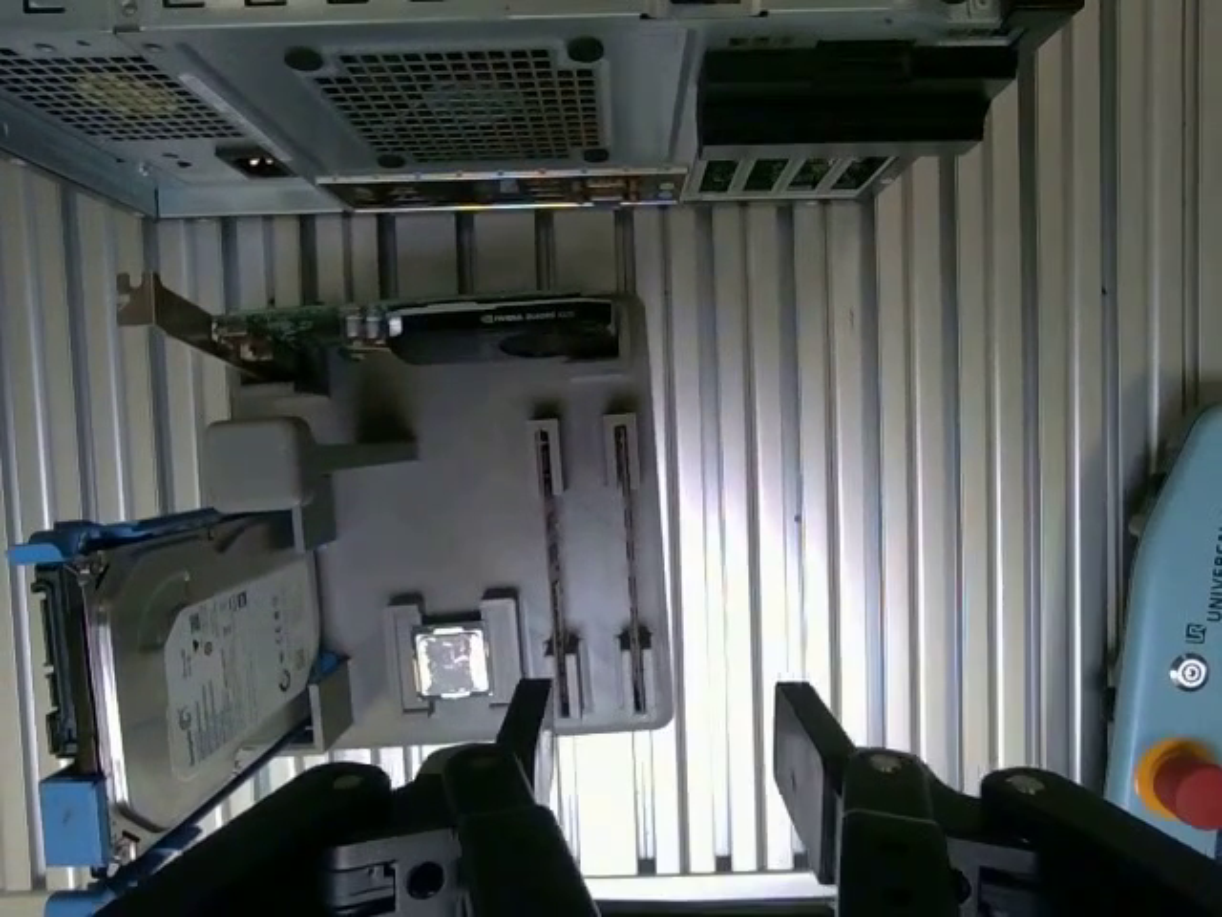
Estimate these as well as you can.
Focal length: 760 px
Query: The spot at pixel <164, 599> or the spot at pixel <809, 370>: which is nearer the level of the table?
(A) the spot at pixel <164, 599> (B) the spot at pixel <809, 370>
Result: (B)
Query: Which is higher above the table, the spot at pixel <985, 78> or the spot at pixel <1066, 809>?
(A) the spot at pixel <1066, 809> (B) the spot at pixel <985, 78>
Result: (A)
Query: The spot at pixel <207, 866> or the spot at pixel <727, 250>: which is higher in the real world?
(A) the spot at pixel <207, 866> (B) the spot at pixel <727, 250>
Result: (A)
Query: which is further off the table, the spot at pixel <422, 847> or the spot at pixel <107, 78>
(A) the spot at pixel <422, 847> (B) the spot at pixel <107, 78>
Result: (A)
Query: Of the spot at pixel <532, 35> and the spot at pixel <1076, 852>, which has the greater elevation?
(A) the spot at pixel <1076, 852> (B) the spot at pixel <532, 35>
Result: (A)
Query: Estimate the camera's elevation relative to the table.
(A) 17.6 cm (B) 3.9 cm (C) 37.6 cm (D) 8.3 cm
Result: (C)
